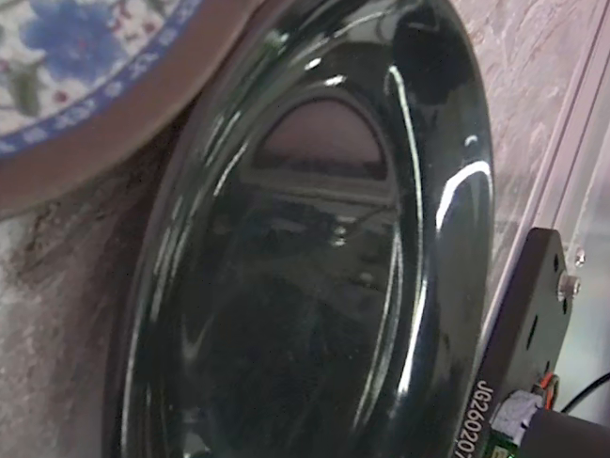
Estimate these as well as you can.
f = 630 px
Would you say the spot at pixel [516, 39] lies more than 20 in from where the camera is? No.
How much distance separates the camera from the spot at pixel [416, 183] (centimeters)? Approx. 17.2 cm.
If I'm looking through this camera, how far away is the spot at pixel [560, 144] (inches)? Approx. 13.3 in.
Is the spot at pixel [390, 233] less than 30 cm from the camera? Yes.
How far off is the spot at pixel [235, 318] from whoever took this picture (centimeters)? Approx. 12.6 cm.
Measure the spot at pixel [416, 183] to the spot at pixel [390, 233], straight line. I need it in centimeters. Approx. 1.4 cm.
